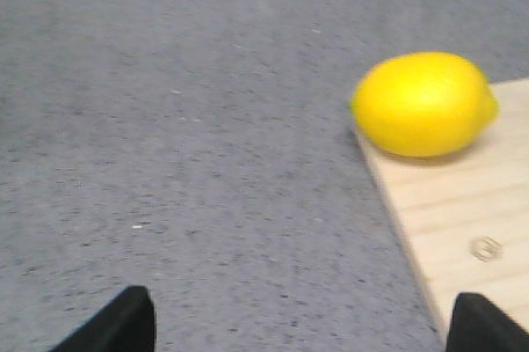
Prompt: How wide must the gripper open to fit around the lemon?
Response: 8 cm.

